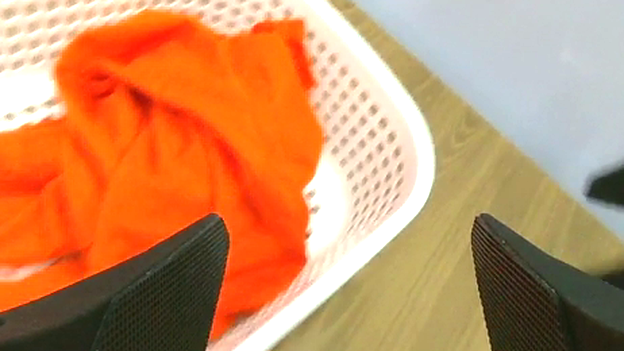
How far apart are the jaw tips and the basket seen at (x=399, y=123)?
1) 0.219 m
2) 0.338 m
1
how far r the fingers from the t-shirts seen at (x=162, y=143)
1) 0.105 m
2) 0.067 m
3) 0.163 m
3
